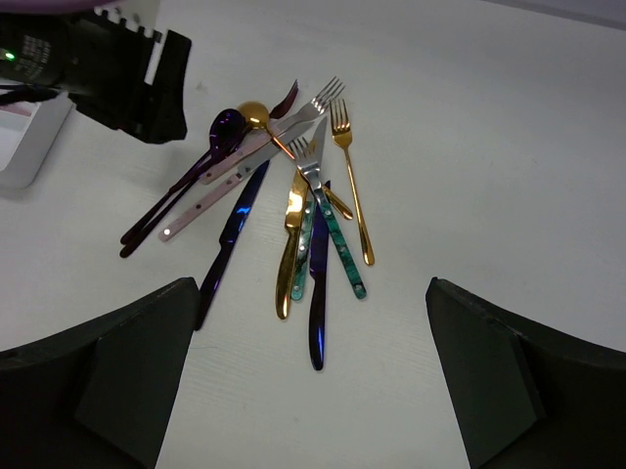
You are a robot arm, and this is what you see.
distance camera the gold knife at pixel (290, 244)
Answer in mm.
434 millimeters

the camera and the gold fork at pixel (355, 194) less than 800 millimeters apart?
yes

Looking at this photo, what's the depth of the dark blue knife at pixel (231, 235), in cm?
44.0 centimeters

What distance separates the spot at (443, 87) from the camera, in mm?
502 millimeters

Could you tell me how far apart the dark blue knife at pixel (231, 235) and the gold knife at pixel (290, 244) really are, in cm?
6.9 centimeters

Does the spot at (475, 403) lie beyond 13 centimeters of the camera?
no

